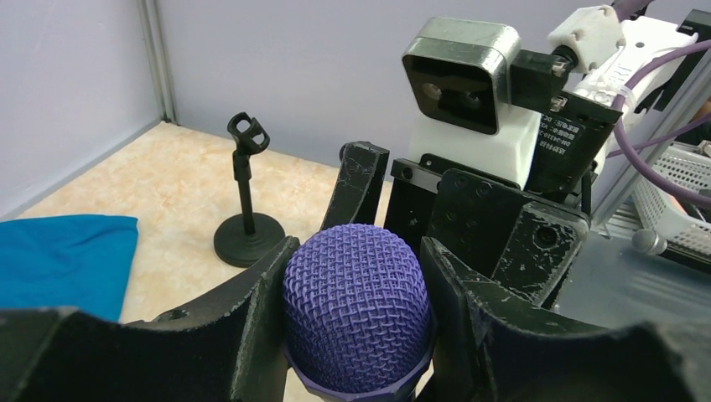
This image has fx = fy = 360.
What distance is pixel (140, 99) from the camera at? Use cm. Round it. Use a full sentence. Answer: The distance from the camera to pixel (140, 99) is 80 cm.
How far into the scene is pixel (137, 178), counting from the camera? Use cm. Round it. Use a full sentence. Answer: In camera coordinates, pixel (137, 178) has a depth of 67 cm.
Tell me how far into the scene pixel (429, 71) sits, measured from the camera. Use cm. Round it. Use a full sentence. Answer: Looking through the camera, pixel (429, 71) is about 15 cm away.
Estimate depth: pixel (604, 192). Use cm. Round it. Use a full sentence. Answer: Pixel (604, 192) appears at a camera distance of 75 cm.
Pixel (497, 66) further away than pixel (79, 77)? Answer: no
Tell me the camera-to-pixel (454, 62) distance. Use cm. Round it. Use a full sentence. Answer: Pixel (454, 62) lies at roughly 14 cm from the camera.
